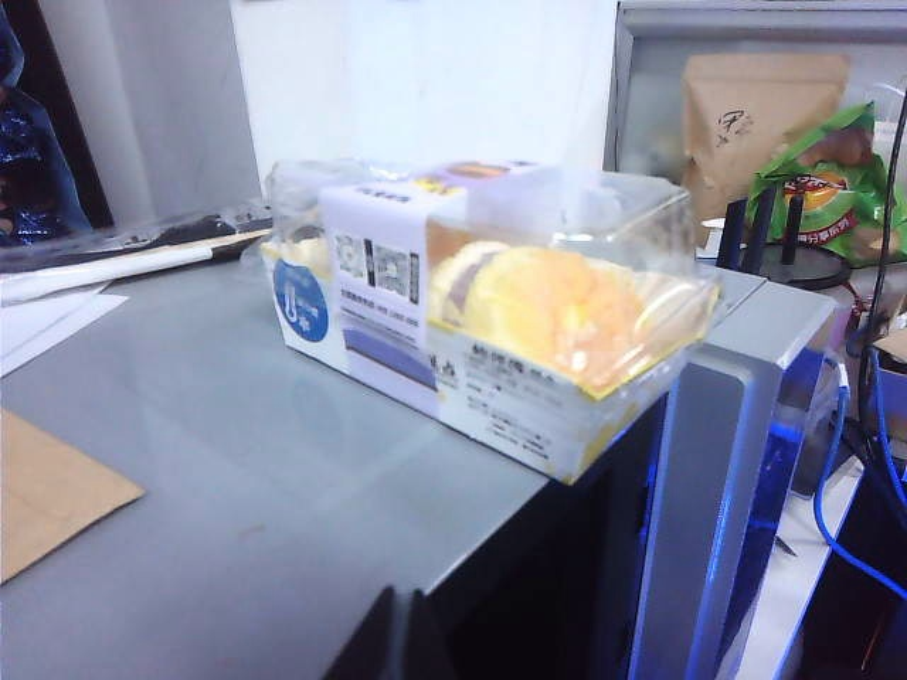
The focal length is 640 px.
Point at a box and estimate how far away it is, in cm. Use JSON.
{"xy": [464, 289], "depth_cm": 16.7}
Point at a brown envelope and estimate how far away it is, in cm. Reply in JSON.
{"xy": [58, 489], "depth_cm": 16.3}
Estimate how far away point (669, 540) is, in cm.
27.3
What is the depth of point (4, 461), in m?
0.172
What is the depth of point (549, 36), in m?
0.773
